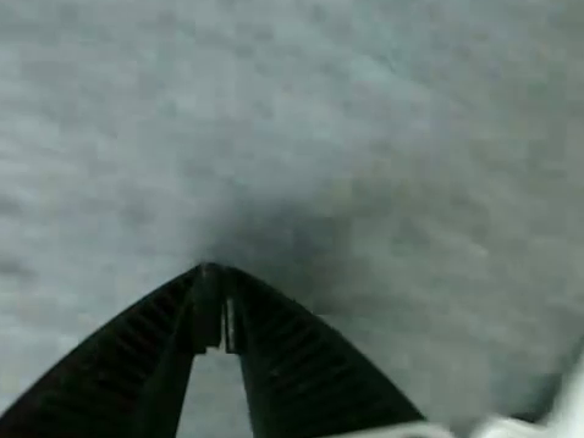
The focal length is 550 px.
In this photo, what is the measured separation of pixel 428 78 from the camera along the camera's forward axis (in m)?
0.11

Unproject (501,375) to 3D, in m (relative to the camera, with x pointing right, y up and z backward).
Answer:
(0.051, -0.038, -0.144)

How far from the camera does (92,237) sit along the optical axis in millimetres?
112

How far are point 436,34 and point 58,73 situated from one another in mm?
71

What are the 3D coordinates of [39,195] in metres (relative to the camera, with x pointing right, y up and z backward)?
(-0.050, 0.005, -0.107)

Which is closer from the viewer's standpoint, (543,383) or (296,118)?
(296,118)

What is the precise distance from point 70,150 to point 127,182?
0.01m

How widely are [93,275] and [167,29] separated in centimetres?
5.4

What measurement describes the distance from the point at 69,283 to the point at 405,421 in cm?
7.2

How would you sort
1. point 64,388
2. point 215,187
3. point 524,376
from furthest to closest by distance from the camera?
1. point 524,376
2. point 215,187
3. point 64,388

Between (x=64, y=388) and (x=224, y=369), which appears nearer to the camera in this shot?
(x=64, y=388)

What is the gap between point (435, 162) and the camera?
117 millimetres

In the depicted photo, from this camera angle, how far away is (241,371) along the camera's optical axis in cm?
13.1

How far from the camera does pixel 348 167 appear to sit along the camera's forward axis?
0.11 meters

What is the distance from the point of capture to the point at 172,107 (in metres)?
0.10

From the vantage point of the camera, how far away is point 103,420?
84 millimetres

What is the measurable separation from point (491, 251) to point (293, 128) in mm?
54

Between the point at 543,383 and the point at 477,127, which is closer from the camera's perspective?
the point at 477,127

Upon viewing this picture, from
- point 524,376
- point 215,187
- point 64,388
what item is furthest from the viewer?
point 524,376

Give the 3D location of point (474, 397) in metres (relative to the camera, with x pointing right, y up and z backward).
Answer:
(0.045, -0.044, -0.146)

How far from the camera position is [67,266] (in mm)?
114

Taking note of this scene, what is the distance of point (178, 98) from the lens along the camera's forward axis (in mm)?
103

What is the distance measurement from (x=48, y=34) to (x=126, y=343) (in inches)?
2.27
